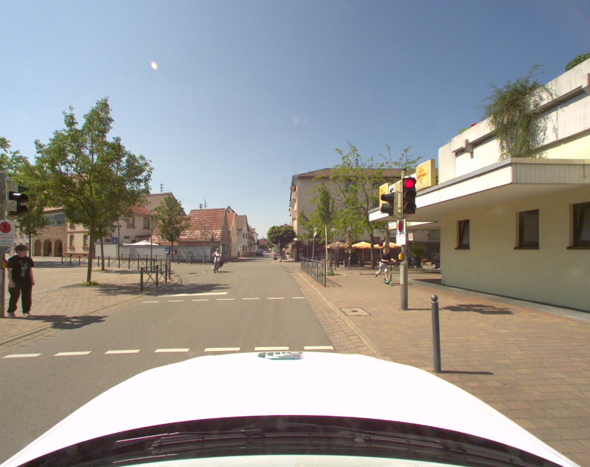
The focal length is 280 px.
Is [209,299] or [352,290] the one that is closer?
[209,299]

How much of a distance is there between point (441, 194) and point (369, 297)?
3426 mm

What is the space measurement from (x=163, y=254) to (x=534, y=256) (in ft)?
115

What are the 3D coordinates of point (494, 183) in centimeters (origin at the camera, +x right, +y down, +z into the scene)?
(418, -103, 625)

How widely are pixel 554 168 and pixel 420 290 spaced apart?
470 centimetres

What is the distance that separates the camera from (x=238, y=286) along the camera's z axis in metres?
11.7

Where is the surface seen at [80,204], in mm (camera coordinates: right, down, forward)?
(-9604, -1285, 11797)

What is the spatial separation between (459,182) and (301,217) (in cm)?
2937

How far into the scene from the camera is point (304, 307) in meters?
6.91

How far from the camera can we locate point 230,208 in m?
67.4

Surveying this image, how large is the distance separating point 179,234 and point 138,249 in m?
7.34

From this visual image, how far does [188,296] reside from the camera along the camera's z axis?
28.8ft

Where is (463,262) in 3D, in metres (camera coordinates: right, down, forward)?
(5.79, 1.00, 10.09)

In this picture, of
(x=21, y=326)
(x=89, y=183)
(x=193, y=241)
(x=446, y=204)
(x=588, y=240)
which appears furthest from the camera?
(x=193, y=241)

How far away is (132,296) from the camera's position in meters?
9.05

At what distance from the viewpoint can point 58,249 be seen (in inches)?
1677

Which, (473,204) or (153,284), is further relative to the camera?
(153,284)

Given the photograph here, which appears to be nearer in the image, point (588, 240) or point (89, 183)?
point (588, 240)

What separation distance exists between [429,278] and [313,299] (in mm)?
7622

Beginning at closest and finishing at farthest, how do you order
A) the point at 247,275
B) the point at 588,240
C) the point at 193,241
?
1. the point at 588,240
2. the point at 247,275
3. the point at 193,241

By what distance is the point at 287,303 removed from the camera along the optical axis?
294 inches

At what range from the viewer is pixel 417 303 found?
715 cm

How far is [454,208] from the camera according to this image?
9.96 metres
